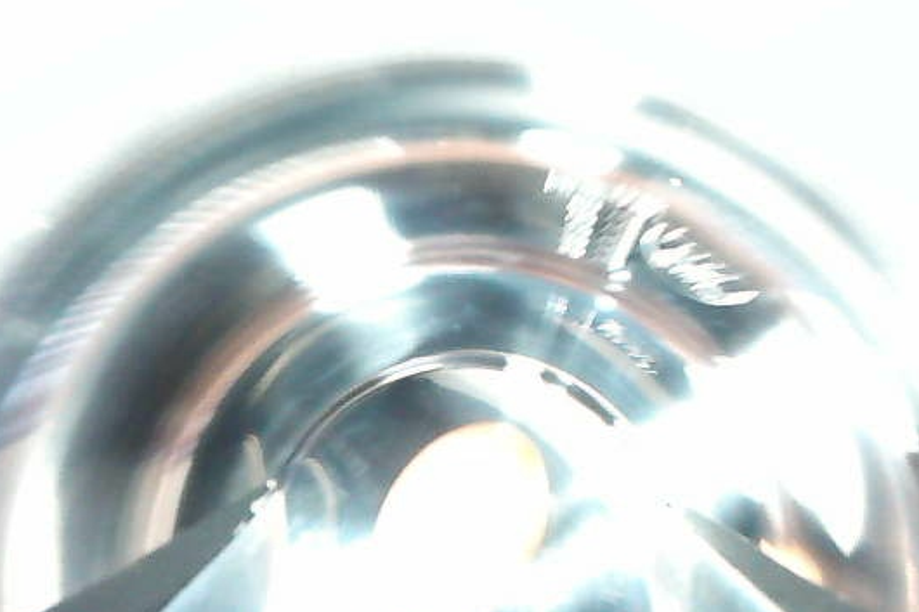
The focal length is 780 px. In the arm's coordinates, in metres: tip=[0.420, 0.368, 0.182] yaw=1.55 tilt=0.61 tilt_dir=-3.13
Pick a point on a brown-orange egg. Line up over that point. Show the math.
Brown-orange egg: at (470, 486)
Spot straight below the gripper: (479, 525)
Offset right in the picture ≈ -0.003 m
Offset up in the picture ≈ 0.013 m
Picture right, in the arm's axes = (cos(yaw), sin(yaw)) = (cos(1.55), sin(1.55)) = (0.021, 1.000)
Picture up, in the arm's axes = (-sin(yaw), cos(yaw)) = (-1.000, 0.021)
Move = offset right × picture right + offset up × picture up = -0.003 × (0.021, 1.000) + 0.013 × (-1.000, 0.021) = (-0.013, -0.003) m
Target = tip + move = (0.420, 0.368) + (-0.013, -0.003) = (0.407, 0.365) m
Distance to move = √((-0.013)² + (-0.003)²) = 0.013 m
Lined up already (within 0.02 m)? 0.013 < 0.02, so yes
